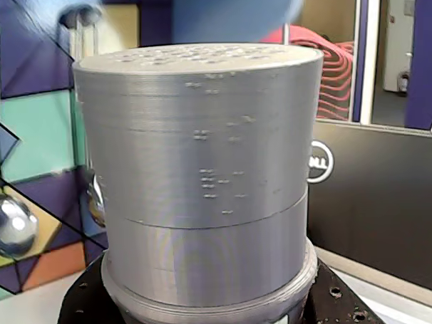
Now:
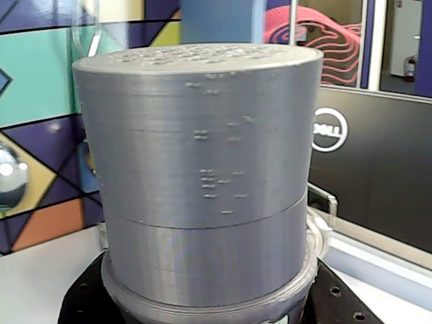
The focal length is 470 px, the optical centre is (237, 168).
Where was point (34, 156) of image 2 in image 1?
[41, 207]
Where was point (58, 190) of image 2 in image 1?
[62, 235]
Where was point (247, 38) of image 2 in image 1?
hidden
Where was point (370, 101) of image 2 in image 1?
[356, 134]
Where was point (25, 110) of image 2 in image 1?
[33, 165]
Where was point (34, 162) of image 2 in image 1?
[41, 211]
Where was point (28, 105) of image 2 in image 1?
[35, 161]
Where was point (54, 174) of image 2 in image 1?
[59, 222]
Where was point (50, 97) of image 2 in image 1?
[56, 154]
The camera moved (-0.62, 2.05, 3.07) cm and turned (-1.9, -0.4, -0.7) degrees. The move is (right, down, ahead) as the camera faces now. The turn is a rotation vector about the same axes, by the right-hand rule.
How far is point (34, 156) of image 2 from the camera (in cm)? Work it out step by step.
In image 1: (41, 207)
Lens distortion: too large to triangulate
Depth ≈ 26.7 cm
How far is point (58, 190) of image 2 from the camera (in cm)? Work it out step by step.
In image 1: (62, 235)
Lens distortion: too large to triangulate
Depth ≈ 28.1 cm
